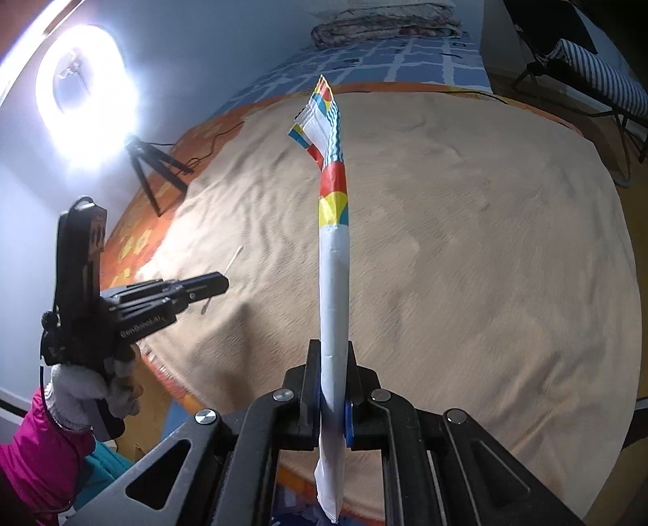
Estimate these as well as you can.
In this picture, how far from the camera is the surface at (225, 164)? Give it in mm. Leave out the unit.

368

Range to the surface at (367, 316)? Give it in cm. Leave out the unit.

18.8

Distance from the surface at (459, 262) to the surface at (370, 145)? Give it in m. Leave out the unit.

0.187

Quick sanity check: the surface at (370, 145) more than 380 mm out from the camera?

No

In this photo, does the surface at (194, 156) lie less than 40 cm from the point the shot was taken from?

No

